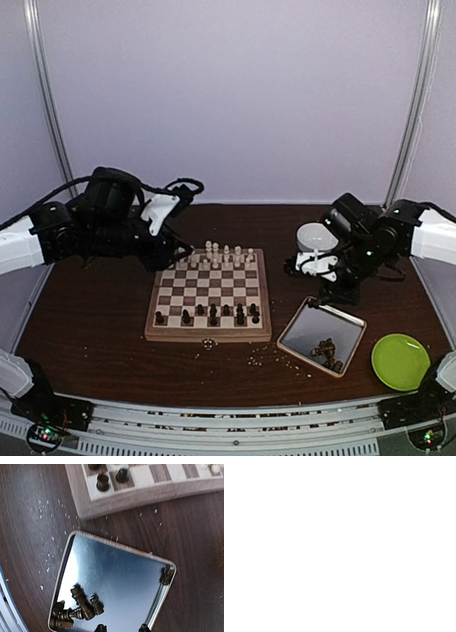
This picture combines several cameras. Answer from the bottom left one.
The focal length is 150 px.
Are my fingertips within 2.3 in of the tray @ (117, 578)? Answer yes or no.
no

